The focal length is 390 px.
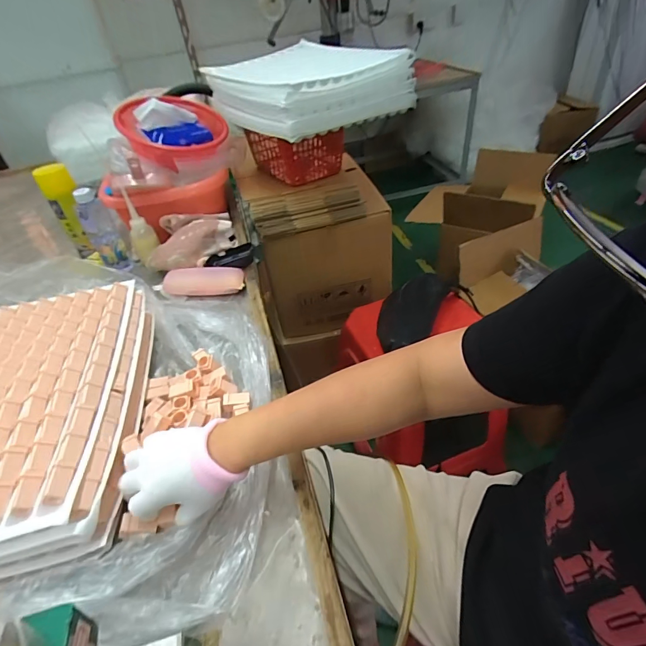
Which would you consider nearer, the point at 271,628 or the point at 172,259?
the point at 271,628

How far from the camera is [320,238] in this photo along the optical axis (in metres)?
0.912

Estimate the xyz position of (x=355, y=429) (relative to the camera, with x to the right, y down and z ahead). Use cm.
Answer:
(3.3, 10.8, 39.4)

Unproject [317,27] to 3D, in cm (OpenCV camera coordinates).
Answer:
(-2.7, -136.7, 179.6)

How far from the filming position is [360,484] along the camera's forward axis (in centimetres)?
53.3

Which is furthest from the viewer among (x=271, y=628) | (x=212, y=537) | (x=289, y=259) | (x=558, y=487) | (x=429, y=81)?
(x=429, y=81)

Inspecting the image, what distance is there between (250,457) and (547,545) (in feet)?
0.818

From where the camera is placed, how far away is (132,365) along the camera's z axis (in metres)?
0.524

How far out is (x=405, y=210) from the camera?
2172 millimetres

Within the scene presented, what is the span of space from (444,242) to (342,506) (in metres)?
1.299

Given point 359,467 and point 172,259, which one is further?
point 172,259

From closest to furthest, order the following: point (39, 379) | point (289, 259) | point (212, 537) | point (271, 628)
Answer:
1. point (271, 628)
2. point (212, 537)
3. point (39, 379)
4. point (289, 259)

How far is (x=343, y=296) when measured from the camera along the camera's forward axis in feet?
3.426

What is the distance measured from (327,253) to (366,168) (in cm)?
197.5

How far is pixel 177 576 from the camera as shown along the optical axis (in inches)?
15.36

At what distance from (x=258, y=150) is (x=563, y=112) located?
2.214 metres

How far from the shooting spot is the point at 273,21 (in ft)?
5.082

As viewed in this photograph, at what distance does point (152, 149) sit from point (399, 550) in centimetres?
82.4

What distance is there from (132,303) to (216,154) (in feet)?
1.399

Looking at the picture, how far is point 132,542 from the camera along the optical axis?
38.7 centimetres

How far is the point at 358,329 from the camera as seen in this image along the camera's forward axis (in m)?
0.881

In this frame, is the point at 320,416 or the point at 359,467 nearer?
the point at 320,416

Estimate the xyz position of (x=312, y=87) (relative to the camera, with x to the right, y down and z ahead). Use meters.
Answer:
(-0.018, -0.406, 0.668)
